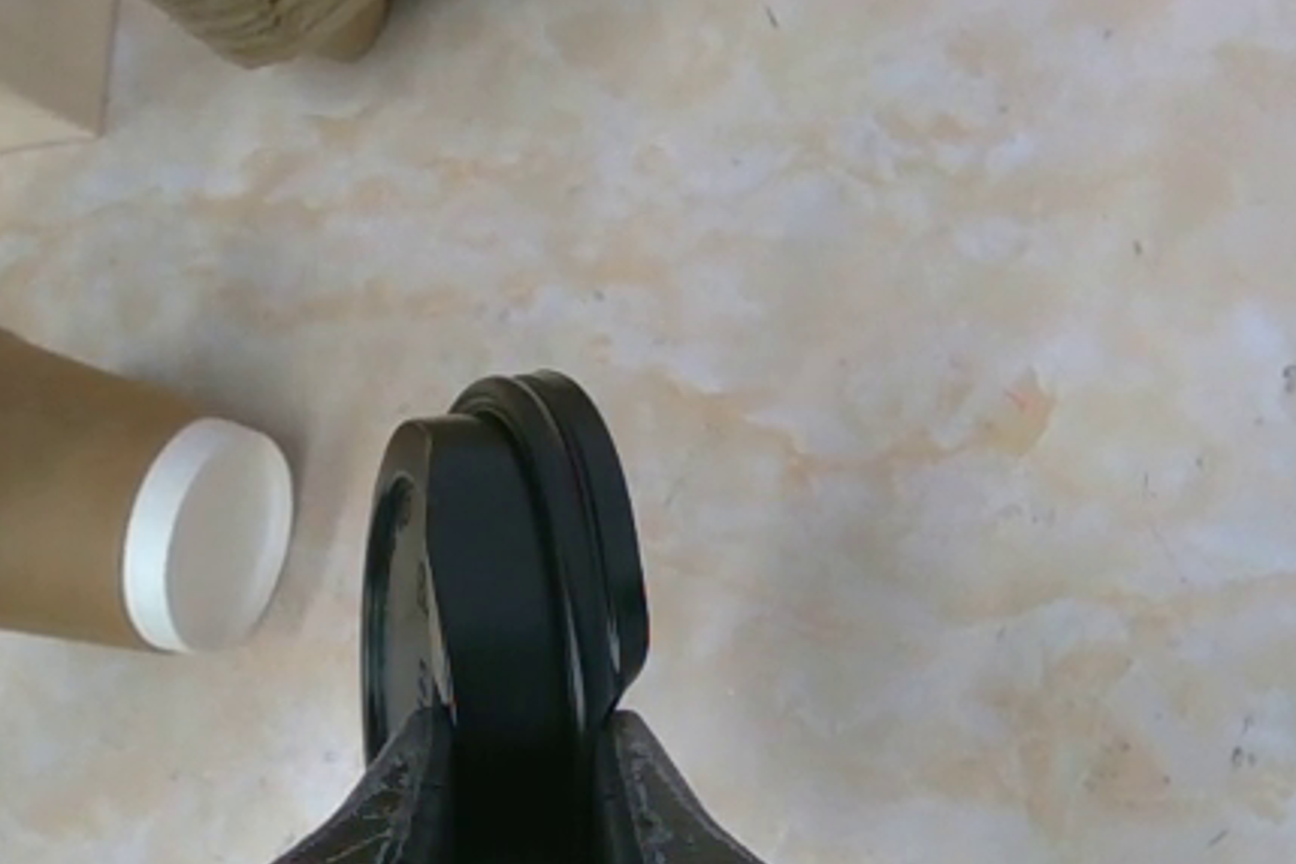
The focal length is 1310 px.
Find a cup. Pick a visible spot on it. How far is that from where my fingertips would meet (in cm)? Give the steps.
Where the fingertips would meet: pixel (533, 739), depth: about 14.9 cm
Cup: pixel (64, 512), depth: about 32.0 cm
Ahead = object depth - fingertip depth = 32.0 - 14.9 = 17.1 cm
Right of the fingertips: about -12.0 cm
Down from the fingertips: about -3.2 cm
Straight-line distance = sqrt(ahead^2 + right^2 + down^2) = sqrt(17.1^2 + (-12.0)^2 + (-3.2)^2) = 21.1 cm
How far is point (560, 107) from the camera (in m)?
0.363
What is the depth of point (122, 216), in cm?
41.8
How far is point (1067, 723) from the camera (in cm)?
29.1
